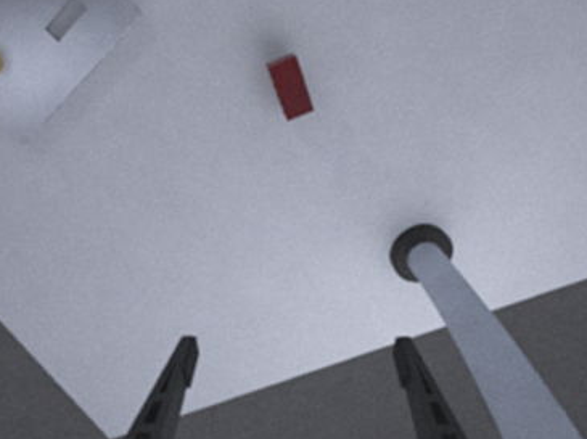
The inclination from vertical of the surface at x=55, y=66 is 90°.
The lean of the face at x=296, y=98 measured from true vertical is 90°.
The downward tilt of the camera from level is 64°.
